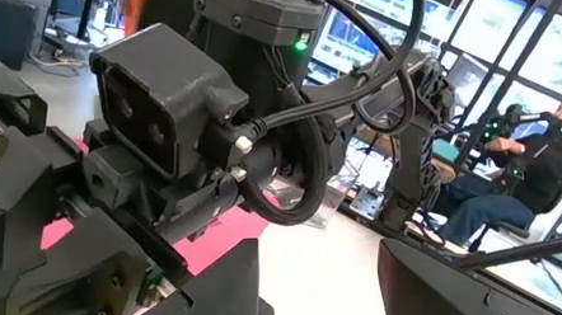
What's the range from the camera to the spot at pixel <499, 300>? Roughly is fine. Reply in plain English.

The spot at pixel <499, 300> is at a depth of 3 inches.

Which one is farther, camera-wise: the spot at pixel <148, 250> or the spot at pixel <385, 0>? Reply in plain English.

Between the spot at pixel <385, 0> and the spot at pixel <148, 250>, the one that lies farther from the camera is the spot at pixel <385, 0>.

How far is the spot at pixel <211, 300> from where the picture was taken? Roughly is fine. Reply in plain English.

The photo places the spot at pixel <211, 300> at a depth of 3 inches.

If I'm looking through this camera, how far away is the spot at pixel <85, 234>? Roughly is fine. Reply in plain English.

Relative to the camera, the spot at pixel <85, 234> sits at a depth of 6 inches.

Estimate how far from the lens the spot at pixel <260, 202> is. Roughly is fine. Reply in plain English.

The z-distance from the camera to the spot at pixel <260, 202> is 8 inches.

How far does the camera sit from the spot at pixel <431, 32>? Roughly is fine. Reply in plain English.

The distance between the lens and the spot at pixel <431, 32> is 167 inches.

If you stretched a string from the spot at pixel <499, 300> straight to the spot at pixel <211, 300>, how long would it be? Roughly is fine. Reply in plain English.

The Euclidean distance from the spot at pixel <499, 300> to the spot at pixel <211, 300> measures 2 inches.

